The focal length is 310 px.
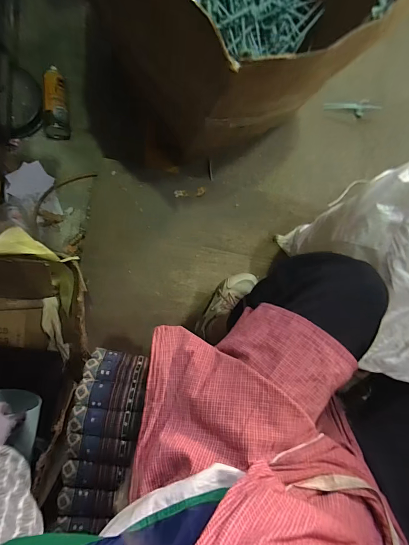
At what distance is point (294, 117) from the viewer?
3.126 ft

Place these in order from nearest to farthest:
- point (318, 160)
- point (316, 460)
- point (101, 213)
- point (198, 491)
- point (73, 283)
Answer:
point (198, 491)
point (316, 460)
point (73, 283)
point (101, 213)
point (318, 160)

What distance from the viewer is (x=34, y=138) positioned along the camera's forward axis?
874 millimetres

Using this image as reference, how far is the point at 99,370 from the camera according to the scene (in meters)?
0.464

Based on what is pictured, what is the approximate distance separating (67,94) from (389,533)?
3.723 ft

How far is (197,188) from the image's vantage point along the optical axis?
809 millimetres

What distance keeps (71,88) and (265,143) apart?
1.941 ft

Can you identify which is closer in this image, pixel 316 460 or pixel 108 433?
pixel 316 460

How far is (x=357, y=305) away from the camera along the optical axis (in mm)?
392

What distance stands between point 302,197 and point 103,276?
25.67 inches

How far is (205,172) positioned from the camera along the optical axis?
0.937m

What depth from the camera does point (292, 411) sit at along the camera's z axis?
0.348 meters

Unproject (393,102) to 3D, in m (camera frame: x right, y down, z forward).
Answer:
(0.654, -0.592, 1.088)

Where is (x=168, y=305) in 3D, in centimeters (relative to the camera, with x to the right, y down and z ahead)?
(-9.3, 8.5, 79.5)

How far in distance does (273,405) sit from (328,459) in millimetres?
99

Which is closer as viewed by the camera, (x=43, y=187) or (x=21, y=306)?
(x=21, y=306)

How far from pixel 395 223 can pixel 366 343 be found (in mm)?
176

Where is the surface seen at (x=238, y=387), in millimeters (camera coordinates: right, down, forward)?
(40, 137, 363)

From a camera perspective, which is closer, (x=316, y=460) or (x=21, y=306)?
(x=316, y=460)

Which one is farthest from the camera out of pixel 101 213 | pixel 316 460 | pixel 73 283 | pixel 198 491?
pixel 101 213

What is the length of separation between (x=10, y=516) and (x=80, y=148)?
87.9cm

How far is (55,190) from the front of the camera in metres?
0.875

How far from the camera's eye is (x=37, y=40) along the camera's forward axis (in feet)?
2.984
